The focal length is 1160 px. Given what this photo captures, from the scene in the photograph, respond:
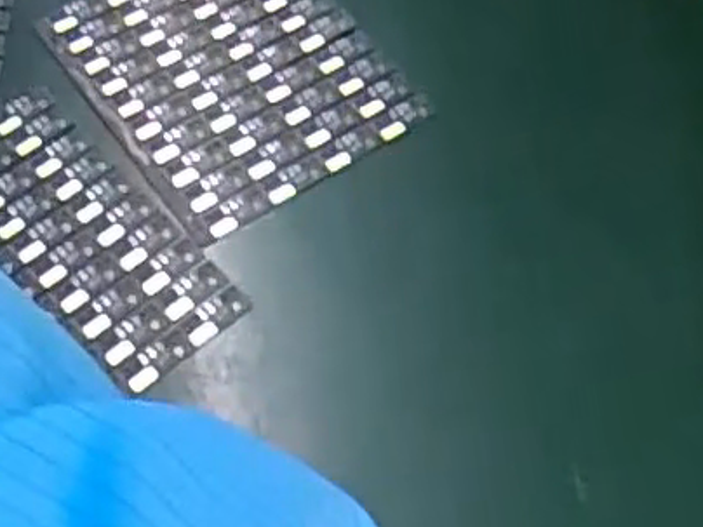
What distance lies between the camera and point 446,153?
0.342 meters

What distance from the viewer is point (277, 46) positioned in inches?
14.20

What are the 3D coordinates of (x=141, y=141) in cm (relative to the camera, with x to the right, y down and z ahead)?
(-6.2, -3.6, 34.0)

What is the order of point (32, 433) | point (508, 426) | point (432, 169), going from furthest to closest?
point (432, 169) → point (508, 426) → point (32, 433)

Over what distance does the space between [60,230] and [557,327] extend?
0.139 m

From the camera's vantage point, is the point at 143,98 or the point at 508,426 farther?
the point at 143,98

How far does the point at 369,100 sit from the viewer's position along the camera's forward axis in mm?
354

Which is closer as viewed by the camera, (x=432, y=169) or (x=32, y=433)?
(x=32, y=433)

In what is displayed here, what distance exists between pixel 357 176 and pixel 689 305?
0.097 meters

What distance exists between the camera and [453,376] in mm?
311

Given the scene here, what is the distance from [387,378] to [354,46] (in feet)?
0.365

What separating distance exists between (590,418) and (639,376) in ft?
0.057

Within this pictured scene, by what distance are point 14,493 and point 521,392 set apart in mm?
143

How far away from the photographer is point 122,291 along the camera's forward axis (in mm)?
316

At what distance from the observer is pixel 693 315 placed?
0.315 metres

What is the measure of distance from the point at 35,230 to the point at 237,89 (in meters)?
0.076

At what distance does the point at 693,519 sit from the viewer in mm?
296

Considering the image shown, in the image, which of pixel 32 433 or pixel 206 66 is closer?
pixel 32 433

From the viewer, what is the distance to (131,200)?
328mm

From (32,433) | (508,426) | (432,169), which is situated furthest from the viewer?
(432,169)

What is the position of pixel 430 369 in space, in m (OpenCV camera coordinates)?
(0.020, 0.028, 0.312)

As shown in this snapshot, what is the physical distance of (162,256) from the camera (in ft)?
1.053

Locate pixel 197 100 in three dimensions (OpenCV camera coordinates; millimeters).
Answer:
(-47, -50, 348)
